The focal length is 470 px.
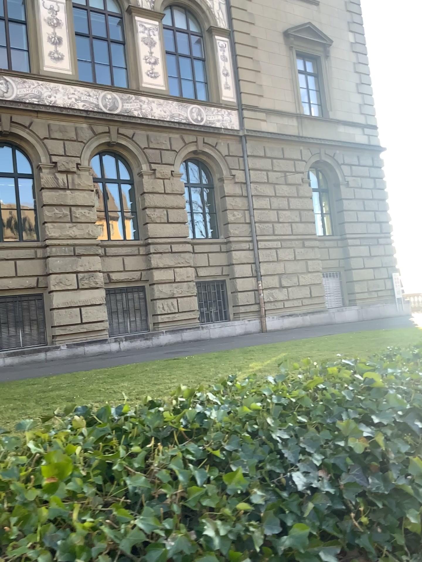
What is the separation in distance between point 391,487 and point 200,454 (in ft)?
1.65

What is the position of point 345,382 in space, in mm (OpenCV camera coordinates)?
(484, 384, 1665)

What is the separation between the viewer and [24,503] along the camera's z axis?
3.35ft

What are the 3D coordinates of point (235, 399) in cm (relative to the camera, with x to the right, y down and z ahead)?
(8, 42, 155)

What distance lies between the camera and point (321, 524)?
42.2 inches

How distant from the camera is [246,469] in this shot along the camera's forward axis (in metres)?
1.16

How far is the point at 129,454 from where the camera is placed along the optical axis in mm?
1243

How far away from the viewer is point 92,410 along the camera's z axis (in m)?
1.50

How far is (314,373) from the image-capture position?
1.79 m

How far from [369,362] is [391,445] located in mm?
677

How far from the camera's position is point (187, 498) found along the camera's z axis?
3.56ft

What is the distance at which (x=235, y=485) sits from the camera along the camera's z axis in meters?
1.10

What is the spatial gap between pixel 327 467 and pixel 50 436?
748mm

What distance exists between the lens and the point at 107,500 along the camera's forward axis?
3.48ft

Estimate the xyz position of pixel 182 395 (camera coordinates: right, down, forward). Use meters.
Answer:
(-0.09, 0.40, 1.56)
